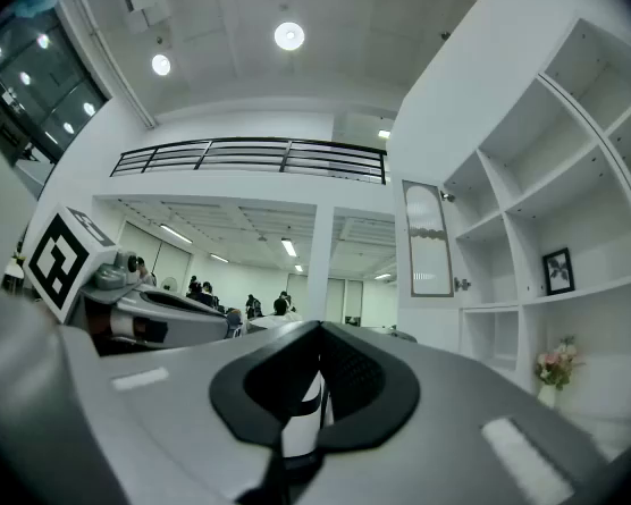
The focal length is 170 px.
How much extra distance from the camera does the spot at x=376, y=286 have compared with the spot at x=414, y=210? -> That's about 5.43 m.
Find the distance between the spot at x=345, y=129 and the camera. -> Close to 3.33 m.
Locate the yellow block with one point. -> I'd need a view that shows the yellow block, and this one doesn't.
